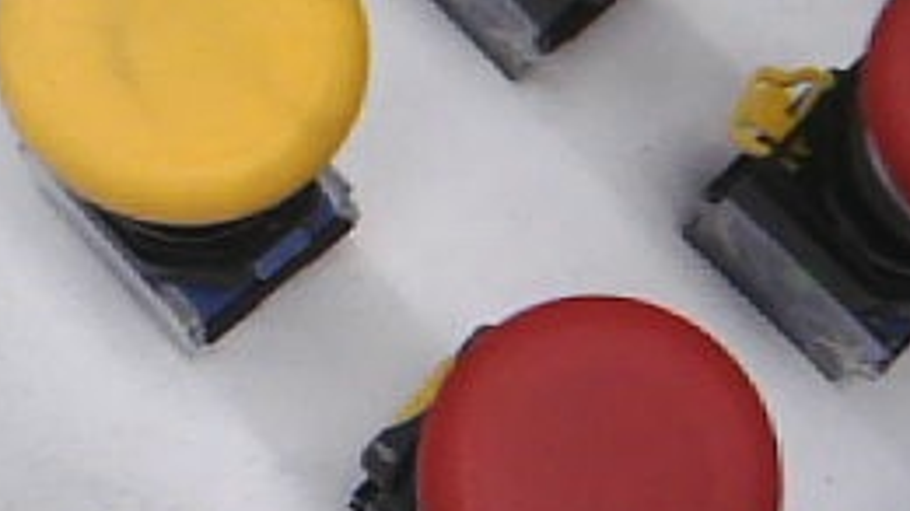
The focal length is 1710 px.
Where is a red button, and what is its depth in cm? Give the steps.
Position in the image: (596, 442)
Edges: (418, 483), (778, 483)
Apparent span = 778 - 418 = 360 px
True span ≈ 3.7 cm
Depth = focal length · true span / apparent span = 1710 · 3.7 / 360 = 17.6 cm
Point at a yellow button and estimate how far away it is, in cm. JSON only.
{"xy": [183, 47], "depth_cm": 17.5}
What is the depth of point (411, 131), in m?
0.256
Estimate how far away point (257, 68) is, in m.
0.176
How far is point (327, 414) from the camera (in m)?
0.245
